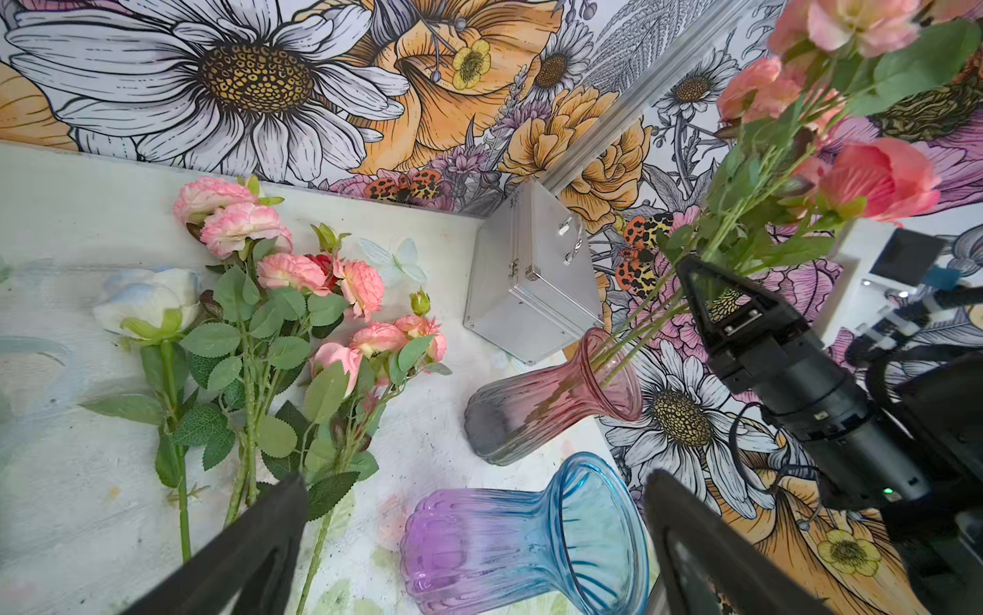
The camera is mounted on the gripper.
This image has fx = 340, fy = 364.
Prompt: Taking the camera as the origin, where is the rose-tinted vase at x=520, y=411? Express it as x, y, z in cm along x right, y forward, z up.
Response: (4.9, 42.9, -13.2)

